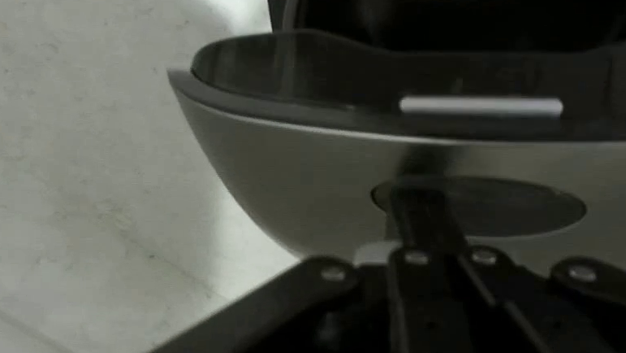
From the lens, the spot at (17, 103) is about 25.3in away.
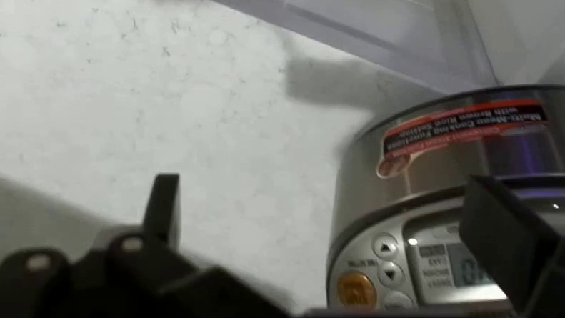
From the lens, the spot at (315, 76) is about 16.8in away.
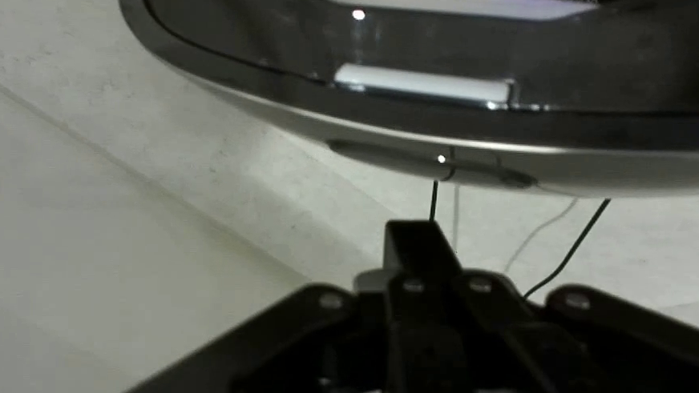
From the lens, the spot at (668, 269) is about 29.3in away.
